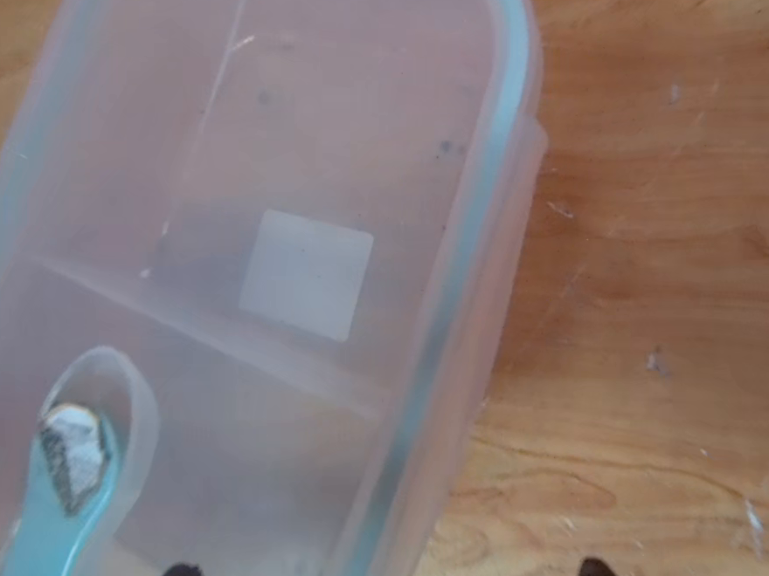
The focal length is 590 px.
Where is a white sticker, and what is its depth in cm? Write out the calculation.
Location: (307, 276)
Edges: (291, 326), (319, 221)
Size in the image = √((319 − 291)² + (326 − 221)²) = 109 px
Real size ≈ 3.6 cm
Depth = focal length × real size ÷ size in the image = 590 × 3.6 ÷ 109 = 19.5 cm
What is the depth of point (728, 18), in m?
0.177
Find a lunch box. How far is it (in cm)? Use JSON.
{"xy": [239, 204], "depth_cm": 21.9}
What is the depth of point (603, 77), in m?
0.185
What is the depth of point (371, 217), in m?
0.201
